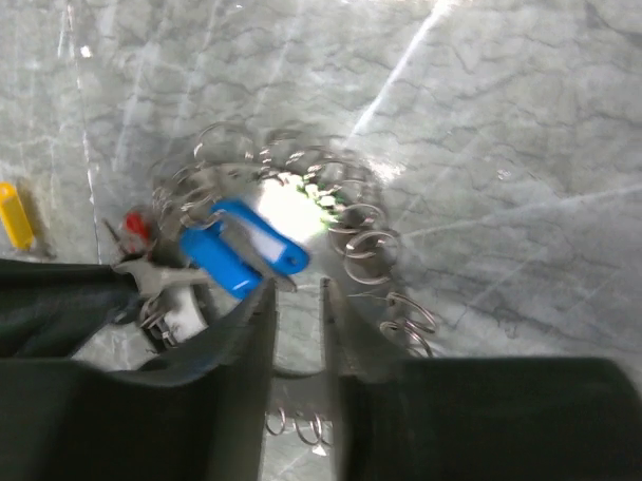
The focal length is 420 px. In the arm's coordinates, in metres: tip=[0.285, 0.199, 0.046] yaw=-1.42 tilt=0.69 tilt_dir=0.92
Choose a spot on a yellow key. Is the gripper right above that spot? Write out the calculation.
Yellow key: at (4, 195)
Spot straight below the gripper: (339, 252)
Gap right in the picture ≈ -0.242 m
Gap up in the picture ≈ -0.007 m (measured in the arm's xy plane; from this camera angle, the point appears above the landing spot)
Picture right, in the arm's axes = (cos(yaw), sin(yaw)) = (cos(-1.42), sin(-1.42)) = (0.150, -0.989)
Picture up, in the arm's axes = (-sin(yaw), cos(yaw)) = (0.989, 0.150)
Move = gap right · picture right + gap up · picture up = -0.242 · (0.150, -0.989) + (-0.007) · (0.989, 0.150) = (-0.043, 0.238) m
Target = tip + move = (0.285, 0.199) + (-0.043, 0.238) = (0.242, 0.437) m
Length of the move = √((-0.043)² + 0.238²) = 0.242 m
Lined up (within 0.02 m)? 0.242 ≥ 0.02, so no
